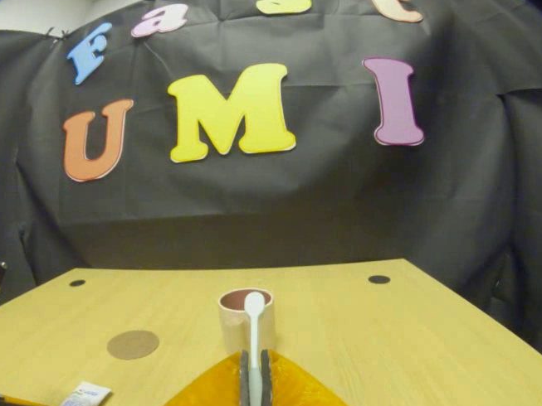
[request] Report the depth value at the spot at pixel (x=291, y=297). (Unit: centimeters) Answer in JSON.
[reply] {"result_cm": 52.0}
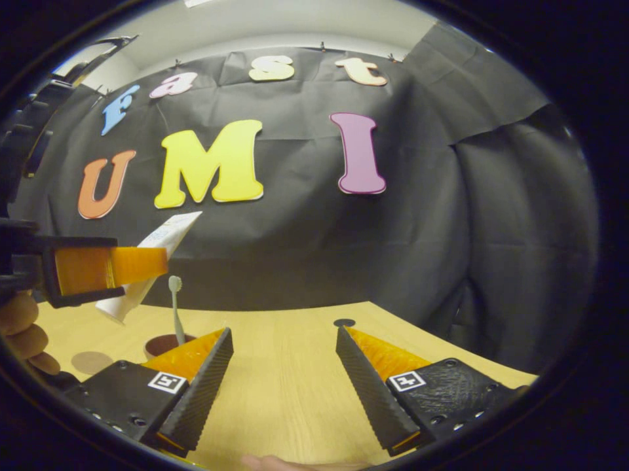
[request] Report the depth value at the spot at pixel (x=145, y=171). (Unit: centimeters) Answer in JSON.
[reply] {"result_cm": 51.2}
